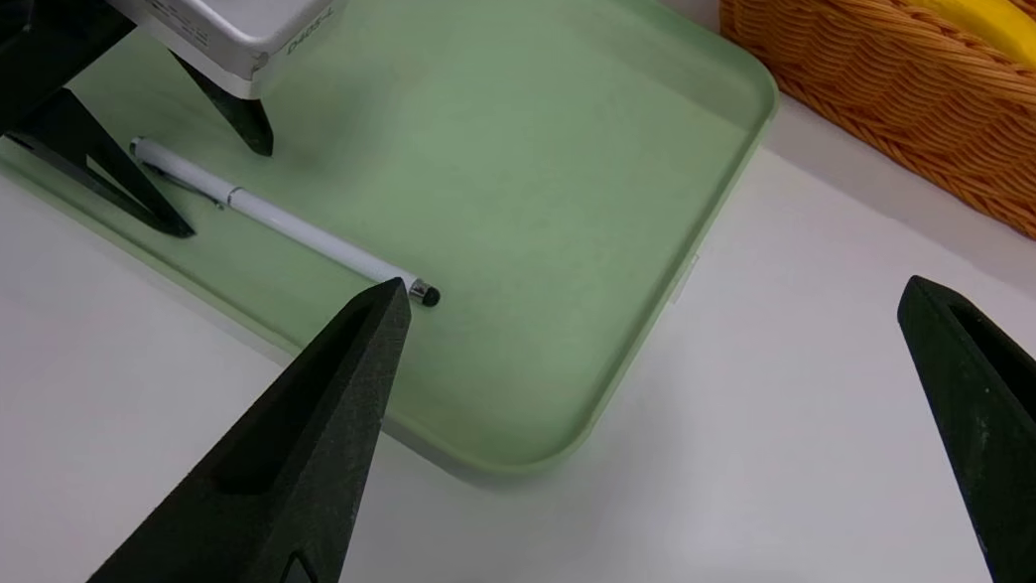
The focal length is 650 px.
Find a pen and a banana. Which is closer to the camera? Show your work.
Pen: pixel (283, 228), depth: about 25.5 cm
Banana: pixel (1008, 33), depth: about 34.2 cm
Compare the depths: 25.5 < 34.2
Closer: pen
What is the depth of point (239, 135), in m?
0.261
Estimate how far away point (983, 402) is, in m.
0.088
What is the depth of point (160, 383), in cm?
22.5
